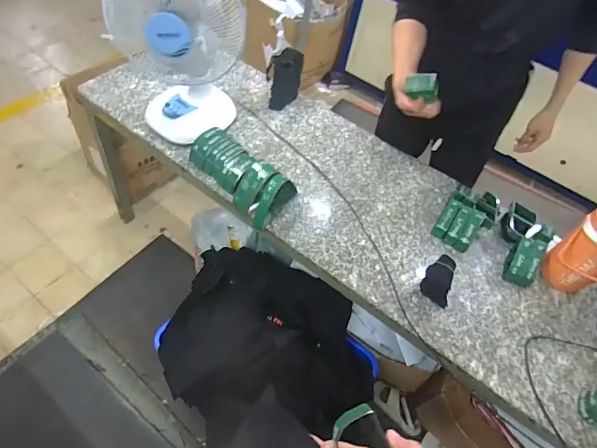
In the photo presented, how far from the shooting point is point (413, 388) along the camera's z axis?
58.36 inches

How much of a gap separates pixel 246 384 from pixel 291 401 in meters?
0.122

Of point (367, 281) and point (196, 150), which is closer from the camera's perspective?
point (367, 281)

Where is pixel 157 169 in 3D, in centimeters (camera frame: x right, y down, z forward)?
(-69.8, -26.7, 195.5)

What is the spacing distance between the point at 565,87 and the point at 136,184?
5.613ft

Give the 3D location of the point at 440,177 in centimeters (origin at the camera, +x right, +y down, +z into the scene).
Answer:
(45.7, -15.2, 136.0)

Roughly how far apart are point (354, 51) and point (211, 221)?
5.221ft

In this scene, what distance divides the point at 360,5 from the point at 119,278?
202.7 centimetres

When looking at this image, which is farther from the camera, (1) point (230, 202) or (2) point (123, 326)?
(2) point (123, 326)

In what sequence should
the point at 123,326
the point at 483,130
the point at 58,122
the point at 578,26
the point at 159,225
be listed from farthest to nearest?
the point at 58,122
the point at 159,225
the point at 123,326
the point at 483,130
the point at 578,26

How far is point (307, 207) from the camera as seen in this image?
118.9 cm

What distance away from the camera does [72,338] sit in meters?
1.509

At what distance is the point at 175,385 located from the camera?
116.8 centimetres

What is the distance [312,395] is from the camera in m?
1.145

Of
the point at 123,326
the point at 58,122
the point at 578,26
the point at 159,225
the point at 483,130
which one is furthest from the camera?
the point at 58,122

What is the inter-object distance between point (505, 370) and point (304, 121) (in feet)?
3.100

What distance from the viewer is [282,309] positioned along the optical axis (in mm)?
1206

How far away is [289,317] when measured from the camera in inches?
47.47

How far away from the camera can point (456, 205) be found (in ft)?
3.860

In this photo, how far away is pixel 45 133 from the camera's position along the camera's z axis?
7.170 ft

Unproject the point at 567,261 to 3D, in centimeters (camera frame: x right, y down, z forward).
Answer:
(67.4, 9.4, 107.9)

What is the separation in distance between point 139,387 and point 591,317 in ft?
4.711

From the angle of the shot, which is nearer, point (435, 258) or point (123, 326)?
point (435, 258)
